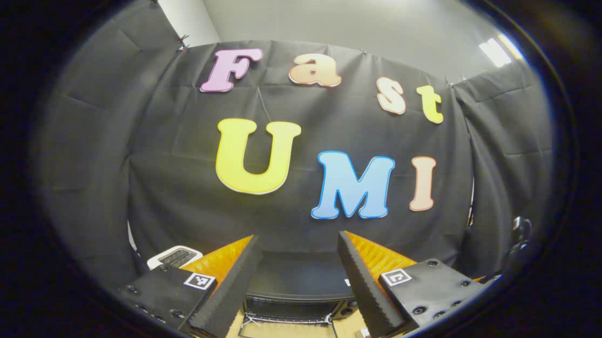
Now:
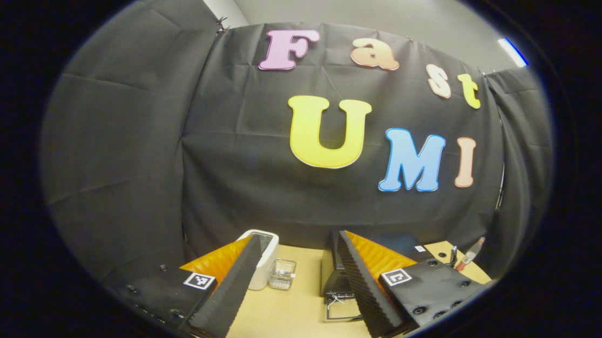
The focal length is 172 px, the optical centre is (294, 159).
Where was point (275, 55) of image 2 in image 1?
[216, 77]
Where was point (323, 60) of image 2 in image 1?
[260, 80]
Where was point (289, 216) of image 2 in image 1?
[218, 239]
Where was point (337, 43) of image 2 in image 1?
[279, 61]
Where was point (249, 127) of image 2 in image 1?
[182, 149]
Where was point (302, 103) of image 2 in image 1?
[230, 126]
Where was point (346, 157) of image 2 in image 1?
[270, 182]
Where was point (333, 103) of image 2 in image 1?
[261, 126]
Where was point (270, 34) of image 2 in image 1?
[217, 54]
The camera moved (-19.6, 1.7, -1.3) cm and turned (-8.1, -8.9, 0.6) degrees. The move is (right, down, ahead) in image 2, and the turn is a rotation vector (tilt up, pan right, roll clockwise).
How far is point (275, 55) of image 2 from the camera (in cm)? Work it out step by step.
Match in image 1: (216, 77)
Lens distortion: too large to triangulate
Depth ≈ 72.5 cm
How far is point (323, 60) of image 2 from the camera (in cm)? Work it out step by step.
Match in image 1: (260, 80)
Lens distortion: too large to triangulate
Depth ≈ 69.8 cm
